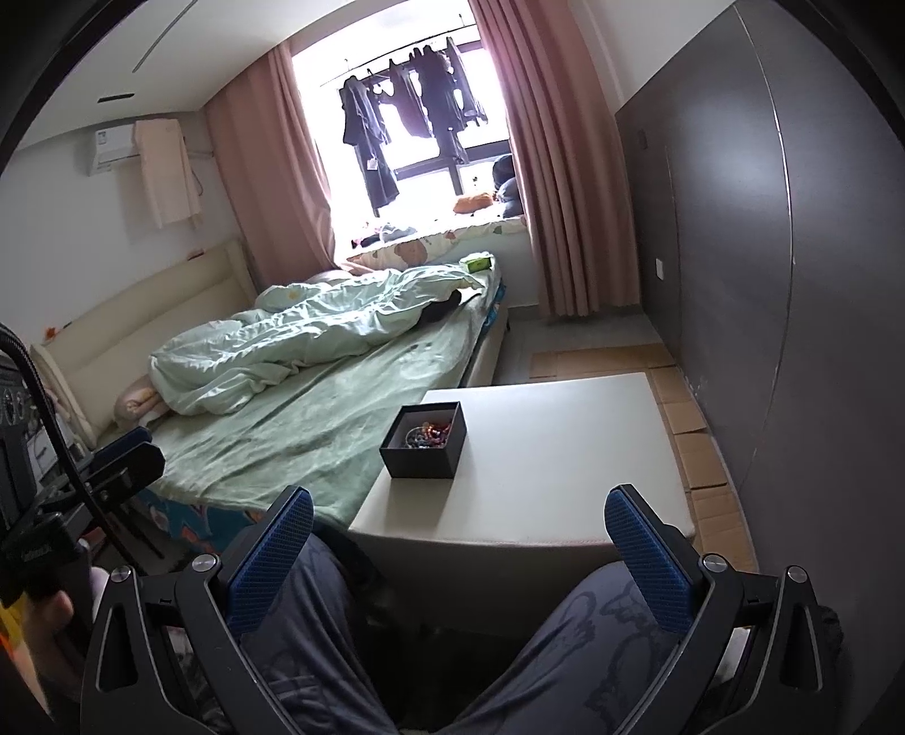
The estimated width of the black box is 12.2 centimetres.
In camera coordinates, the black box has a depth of 47.8 centimetres.
